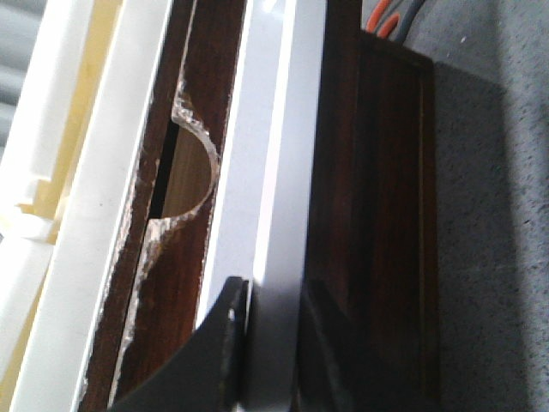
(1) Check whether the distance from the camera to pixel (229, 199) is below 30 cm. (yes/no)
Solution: Yes.
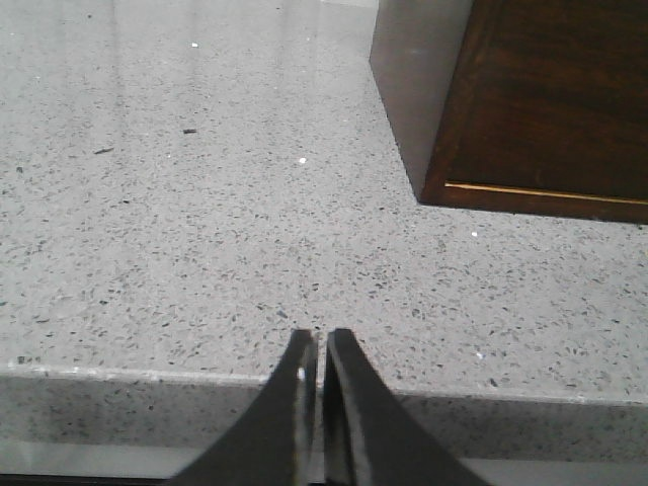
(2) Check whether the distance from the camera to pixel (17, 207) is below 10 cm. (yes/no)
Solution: No.
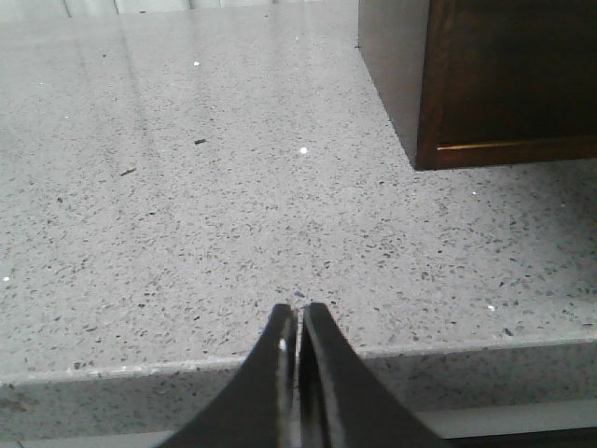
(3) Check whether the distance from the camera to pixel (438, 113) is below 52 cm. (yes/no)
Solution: Yes.
